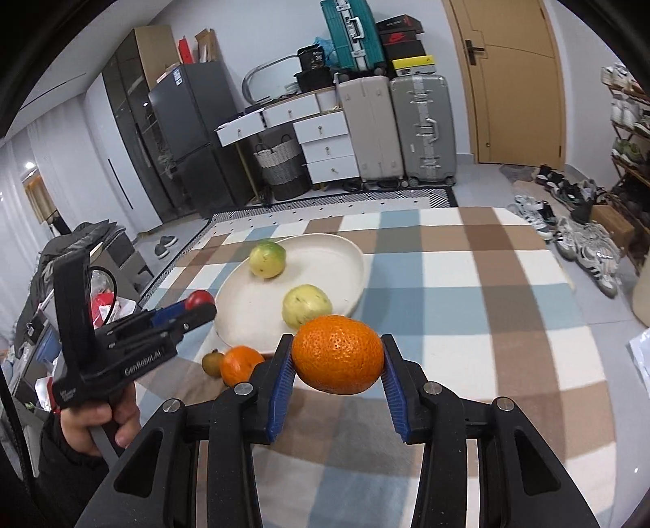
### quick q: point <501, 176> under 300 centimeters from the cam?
yes

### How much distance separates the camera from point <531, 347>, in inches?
7.6 inches

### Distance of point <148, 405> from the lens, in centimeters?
24.5 centimeters

